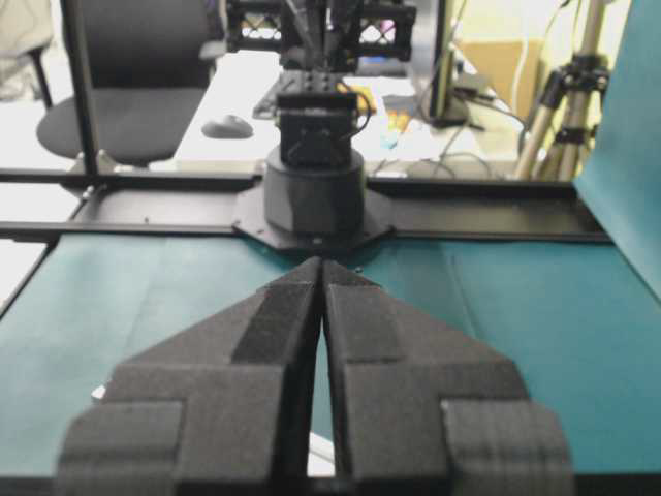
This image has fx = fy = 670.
- Find how much deeper pixel column 486, row 275 is than pixel column 625, row 424 in this image. Roughly is fine.
- Pixel column 486, row 275 is more remote from the camera than pixel column 625, row 424 by 8 in.
- Find how much deeper pixel column 44, row 183 is than pixel column 34, row 225 in this image. Roughly is fine.
- Pixel column 44, row 183 is more remote from the camera than pixel column 34, row 225 by 5 in.
- Find how much deeper pixel column 107, row 185 is than pixel column 490, row 290 in this image. Roughly is fine.
- Pixel column 107, row 185 is more remote from the camera than pixel column 490, row 290 by 9 in.
- Estimate the distance that separates pixel column 486, row 275 and pixel column 107, row 185. Roughly is fine.
- The real-world distance between pixel column 486, row 275 and pixel column 107, row 185 is approximately 22 in.
- please estimate depth for pixel column 542, row 211
Roughly is fine.
- The depth of pixel column 542, row 211 is 36 in.
